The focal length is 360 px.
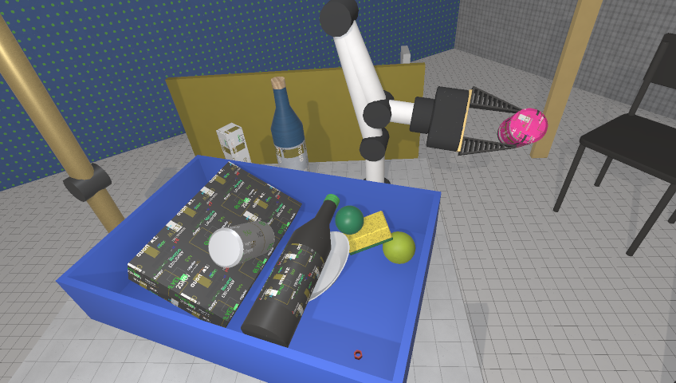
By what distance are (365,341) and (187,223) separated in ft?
1.30

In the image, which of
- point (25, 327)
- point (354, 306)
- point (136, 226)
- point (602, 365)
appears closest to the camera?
point (354, 306)

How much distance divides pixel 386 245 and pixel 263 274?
261 mm

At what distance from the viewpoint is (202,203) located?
725 millimetres

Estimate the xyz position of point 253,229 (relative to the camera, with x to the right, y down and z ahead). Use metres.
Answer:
(-0.149, 0.067, 0.631)

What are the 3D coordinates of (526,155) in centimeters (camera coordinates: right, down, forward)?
(126.6, -24.4, 239.5)

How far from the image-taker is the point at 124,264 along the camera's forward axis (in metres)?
0.73

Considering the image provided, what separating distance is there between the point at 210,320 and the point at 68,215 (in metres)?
2.23

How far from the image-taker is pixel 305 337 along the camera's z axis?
62.6 cm

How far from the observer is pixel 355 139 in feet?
4.05

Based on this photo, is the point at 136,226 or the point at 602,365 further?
the point at 602,365

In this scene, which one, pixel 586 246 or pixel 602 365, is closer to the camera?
pixel 602 365

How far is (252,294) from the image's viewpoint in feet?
2.31

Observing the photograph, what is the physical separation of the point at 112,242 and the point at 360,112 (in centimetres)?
55.8

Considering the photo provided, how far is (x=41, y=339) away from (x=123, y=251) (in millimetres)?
202

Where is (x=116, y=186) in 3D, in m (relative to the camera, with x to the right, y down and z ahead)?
(-1.540, -0.036, 2.483)

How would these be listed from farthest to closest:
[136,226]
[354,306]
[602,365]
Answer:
[602,365] > [136,226] > [354,306]

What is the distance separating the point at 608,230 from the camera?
183.9 cm

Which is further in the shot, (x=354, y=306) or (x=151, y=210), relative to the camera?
(x=151, y=210)

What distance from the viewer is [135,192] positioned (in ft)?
7.90

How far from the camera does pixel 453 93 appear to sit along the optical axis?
711mm

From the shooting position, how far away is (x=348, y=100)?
1147 millimetres

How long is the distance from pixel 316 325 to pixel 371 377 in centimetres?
20.6
